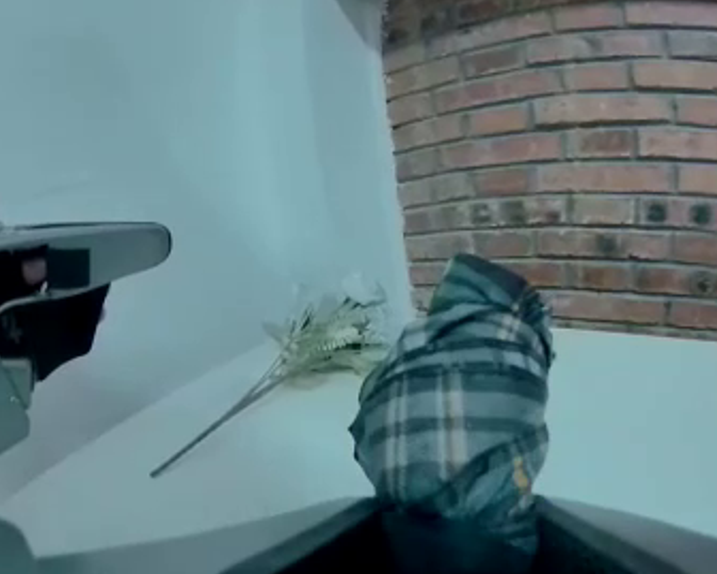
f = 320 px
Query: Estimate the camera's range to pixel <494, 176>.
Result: It's 57.2 centimeters away.
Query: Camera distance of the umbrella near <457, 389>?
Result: It's 8.8 centimeters away.
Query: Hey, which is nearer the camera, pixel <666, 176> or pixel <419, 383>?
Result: Pixel <419, 383> is nearer the lens.
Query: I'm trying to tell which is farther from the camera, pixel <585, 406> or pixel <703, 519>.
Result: Pixel <585, 406> is the more distant one.
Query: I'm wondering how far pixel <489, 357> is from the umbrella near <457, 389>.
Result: approx 1.4 centimeters
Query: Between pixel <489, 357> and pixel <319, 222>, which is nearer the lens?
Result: Pixel <489, 357> is closest.
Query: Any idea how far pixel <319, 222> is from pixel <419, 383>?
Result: It comes to 53.9 centimeters.
